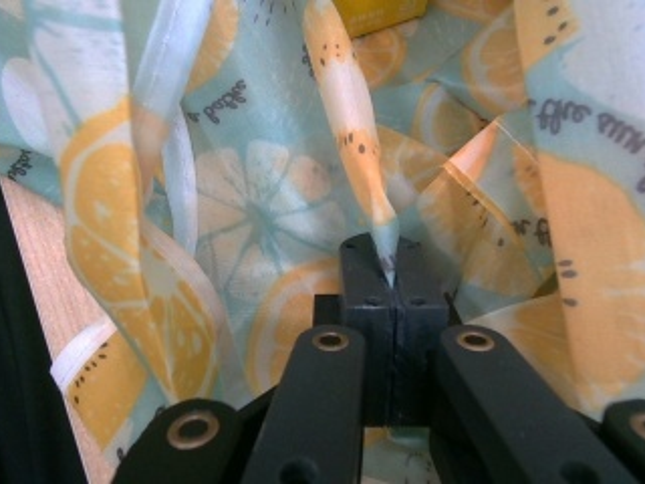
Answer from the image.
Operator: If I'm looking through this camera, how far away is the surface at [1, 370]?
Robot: 0.17 metres from the camera.
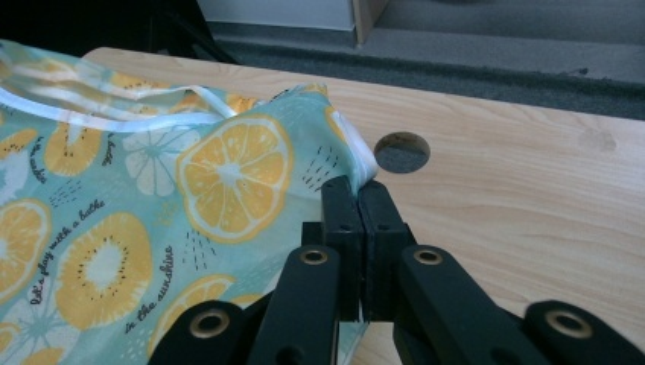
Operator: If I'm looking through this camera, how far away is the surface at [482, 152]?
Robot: 0.28 metres from the camera.
